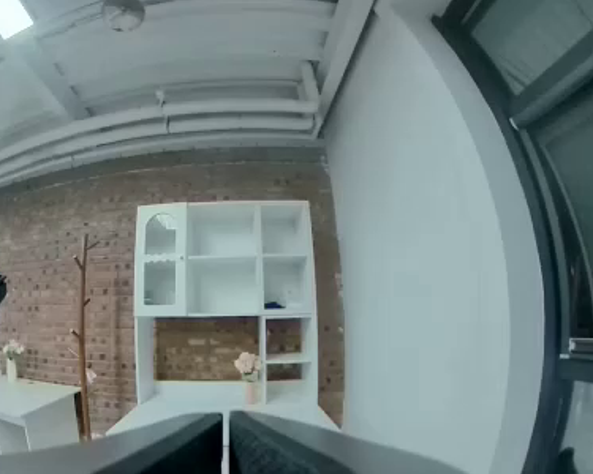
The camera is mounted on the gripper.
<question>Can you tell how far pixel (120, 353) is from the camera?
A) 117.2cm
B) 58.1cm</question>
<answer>A)</answer>
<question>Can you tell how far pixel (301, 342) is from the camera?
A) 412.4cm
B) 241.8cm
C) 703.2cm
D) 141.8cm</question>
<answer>D)</answer>
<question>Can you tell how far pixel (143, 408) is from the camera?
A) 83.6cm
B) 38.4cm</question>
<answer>A)</answer>
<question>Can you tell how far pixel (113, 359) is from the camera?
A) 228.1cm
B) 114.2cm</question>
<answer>B)</answer>
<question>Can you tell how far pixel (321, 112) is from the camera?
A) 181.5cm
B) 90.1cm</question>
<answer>A)</answer>
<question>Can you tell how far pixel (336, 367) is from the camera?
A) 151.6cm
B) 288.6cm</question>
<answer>A)</answer>
